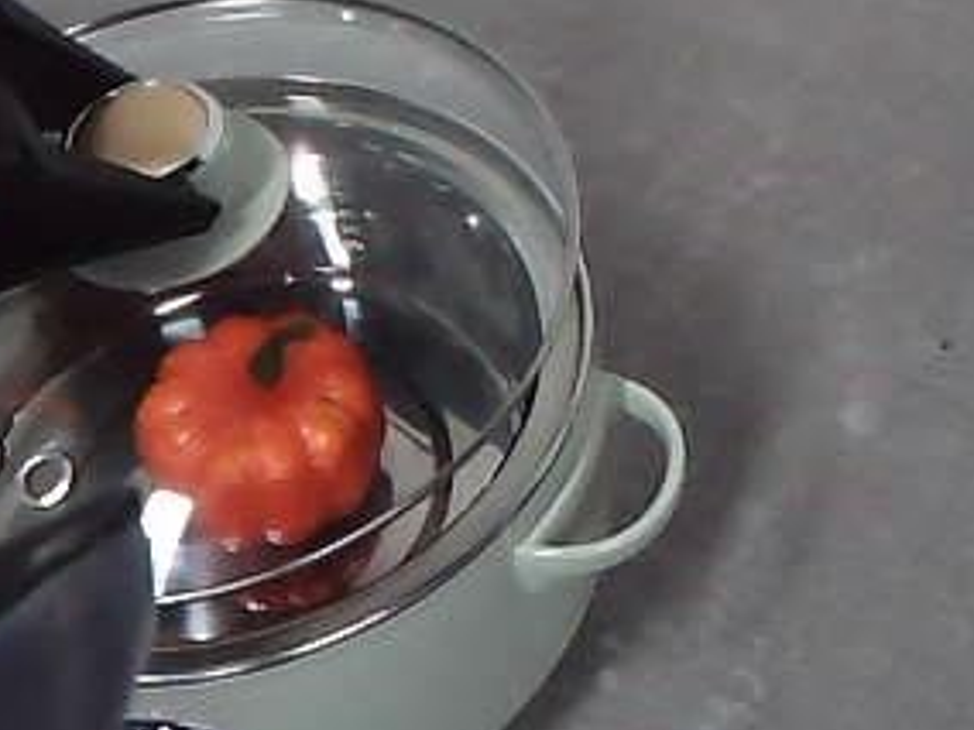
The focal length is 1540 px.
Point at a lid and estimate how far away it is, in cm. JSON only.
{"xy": [361, 238], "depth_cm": 57.4}
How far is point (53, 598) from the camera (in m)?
0.108
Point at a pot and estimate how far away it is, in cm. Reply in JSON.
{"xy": [396, 697], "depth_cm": 45.3}
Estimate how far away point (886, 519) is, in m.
0.611
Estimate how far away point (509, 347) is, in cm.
56.0
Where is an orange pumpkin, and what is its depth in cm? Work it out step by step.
Position in the image: (258, 430)
Opposite edges: (166, 489), (370, 370)
Size in the image = sqrt((370 - 166)^2 + (489 - 370)^2) = 236 px
Actual size ≈ 7.4 cm
Depth = focal length * actual size / size in the image = 1540 * 7.4 / 236 = 48.3 cm
